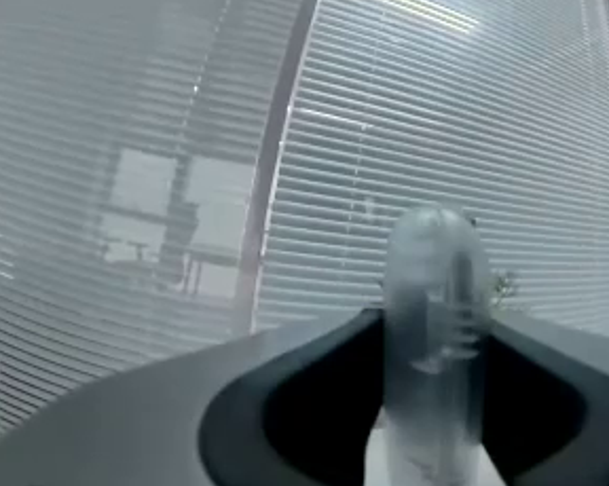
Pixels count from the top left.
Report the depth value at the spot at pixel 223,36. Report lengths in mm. 530
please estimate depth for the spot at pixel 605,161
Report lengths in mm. 626
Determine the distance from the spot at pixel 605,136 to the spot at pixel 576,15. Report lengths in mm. 425
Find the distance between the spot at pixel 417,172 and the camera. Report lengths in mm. 584
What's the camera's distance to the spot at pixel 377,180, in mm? 579
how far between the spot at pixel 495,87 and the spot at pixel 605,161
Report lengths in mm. 450
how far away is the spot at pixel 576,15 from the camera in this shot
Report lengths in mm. 582
